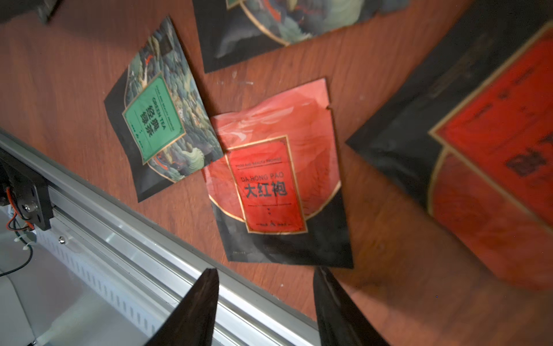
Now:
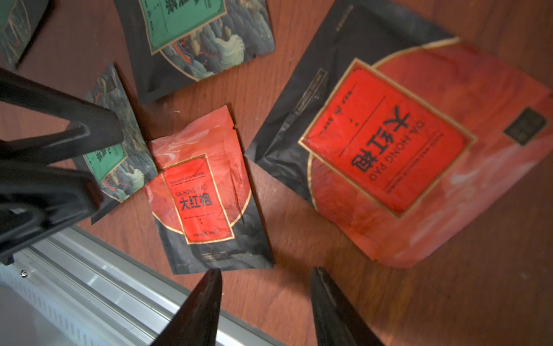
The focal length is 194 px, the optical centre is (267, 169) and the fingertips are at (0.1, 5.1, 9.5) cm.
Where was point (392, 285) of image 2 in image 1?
[508, 304]
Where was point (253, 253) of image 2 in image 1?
[329, 251]
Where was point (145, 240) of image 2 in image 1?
[195, 222]
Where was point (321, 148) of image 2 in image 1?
[463, 142]
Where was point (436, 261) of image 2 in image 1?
out of view
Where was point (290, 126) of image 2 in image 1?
[418, 111]
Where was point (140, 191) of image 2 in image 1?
[197, 172]
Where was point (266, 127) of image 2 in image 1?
[385, 110]
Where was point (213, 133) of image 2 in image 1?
[299, 112]
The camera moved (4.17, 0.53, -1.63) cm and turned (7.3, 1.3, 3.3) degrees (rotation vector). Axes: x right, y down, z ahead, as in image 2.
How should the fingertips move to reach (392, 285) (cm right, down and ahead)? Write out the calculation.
In image 1: (508, 304)
Lens distortion: small
Corrected for the turn = (508, 304) rotated by (-7.3, -1.3, -3.3) degrees = (528, 324)
Disparity in x = 528 - 392 = 136 px
Pixels from centre = 528 - 267 = 261 px
Depth = (focal length · move right - pixels from centre · move ahead) / disparity = (194 · 4.17 - 261 · (-1.63)) / 136 = (808.98 - (-425.43)) / 136 = 1234.41 / 136 = 9.1 cm
Right of the camera ≈ 5.9 cm
Down from the camera ≈ 5.0 cm
Offset = (right, down, depth) - fingertips = (5.9, 5.0, 9.1) - (0.1, 5.1, 9.5) = (5.8, -0.1, -0.4) cm
If I closed now, would that point be between the fingertips? no
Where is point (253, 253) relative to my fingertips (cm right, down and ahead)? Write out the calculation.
In image 1: (329, 251)
Lens distortion: small
Corrected for the turn = (329, 251) rotated by (-7.3, -1.3, -3.3) degrees = (334, 277)
Disparity in x = 334 - 253 = 81 px
Pixels from centre = 334 - 267 = 67 px
Depth = (focal length · move right - pixels from centre · move ahead) / disparity = (194 · 4.17 - 67 · (-1.63)) / 81 = (808.98 - (-109.21)) / 81 = 918.19 / 81 = 11.3 cm
Right of the camera ≈ -0.8 cm
Down from the camera ≈ 4.5 cm
Offset = (right, down, depth) - fingertips = (-0.8, 4.5, 11.3) - (0.1, 5.1, 9.5) = (-0.9, -0.6, 1.8) cm
If I closed now, would that point be between the fingertips? no
